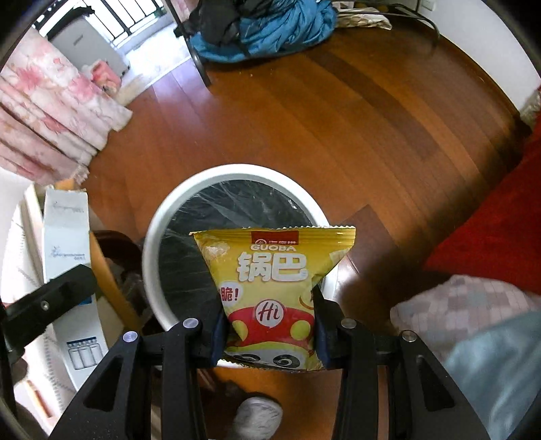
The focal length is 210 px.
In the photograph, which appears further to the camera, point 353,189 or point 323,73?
point 323,73

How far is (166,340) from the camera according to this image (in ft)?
0.21

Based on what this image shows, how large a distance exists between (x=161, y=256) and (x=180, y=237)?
0.04 metres

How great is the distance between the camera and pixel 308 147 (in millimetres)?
534

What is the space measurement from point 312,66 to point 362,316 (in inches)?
33.22

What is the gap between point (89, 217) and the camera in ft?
1.10

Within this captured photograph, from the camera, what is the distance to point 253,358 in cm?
8.1

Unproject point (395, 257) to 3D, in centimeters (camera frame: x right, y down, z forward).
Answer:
(31.1, 6.7, 44.2)

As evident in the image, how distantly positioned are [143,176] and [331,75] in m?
0.76

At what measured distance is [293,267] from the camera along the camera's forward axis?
89 mm

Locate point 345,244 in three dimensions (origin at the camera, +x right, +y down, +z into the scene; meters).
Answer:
(0.038, 0.007, 0.099)

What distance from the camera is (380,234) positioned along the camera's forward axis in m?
0.46

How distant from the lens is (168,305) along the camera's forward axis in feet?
0.82

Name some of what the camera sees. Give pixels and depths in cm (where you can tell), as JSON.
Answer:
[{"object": "yellow snack bag", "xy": [274, 270], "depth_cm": 8.9}, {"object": "red cloth", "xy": [490, 220]}, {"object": "carton", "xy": [66, 237]}]

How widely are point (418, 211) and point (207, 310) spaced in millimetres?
563

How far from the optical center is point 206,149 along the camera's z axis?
59.1cm

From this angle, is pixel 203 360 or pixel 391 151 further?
pixel 391 151

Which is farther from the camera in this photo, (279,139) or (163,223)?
(279,139)
